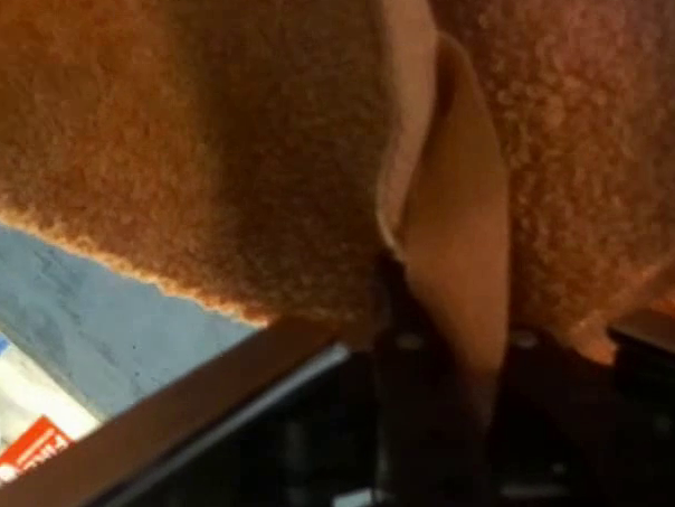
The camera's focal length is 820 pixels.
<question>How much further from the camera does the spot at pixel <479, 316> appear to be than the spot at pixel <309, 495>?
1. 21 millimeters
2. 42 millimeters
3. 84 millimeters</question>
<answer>1.</answer>
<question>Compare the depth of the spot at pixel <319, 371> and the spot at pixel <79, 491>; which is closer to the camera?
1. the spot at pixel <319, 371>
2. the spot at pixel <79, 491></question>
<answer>2.</answer>
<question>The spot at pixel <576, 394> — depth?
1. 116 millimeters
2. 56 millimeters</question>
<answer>1.</answer>
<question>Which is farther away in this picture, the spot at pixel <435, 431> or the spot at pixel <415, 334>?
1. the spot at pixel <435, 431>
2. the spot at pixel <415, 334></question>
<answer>2.</answer>
